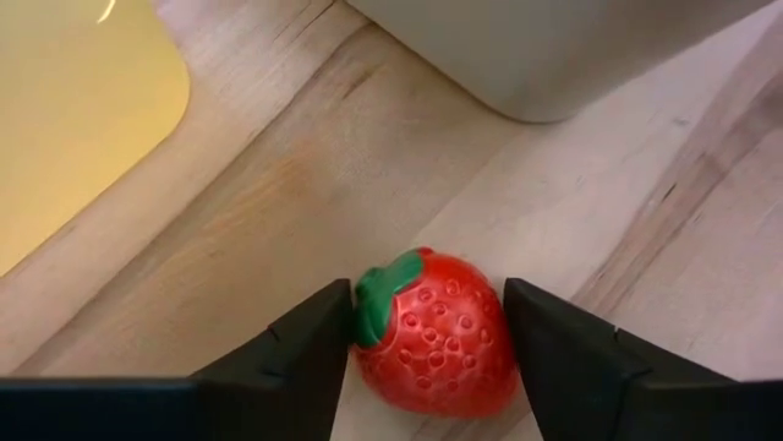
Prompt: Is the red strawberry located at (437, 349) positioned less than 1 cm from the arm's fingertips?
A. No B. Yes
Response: A

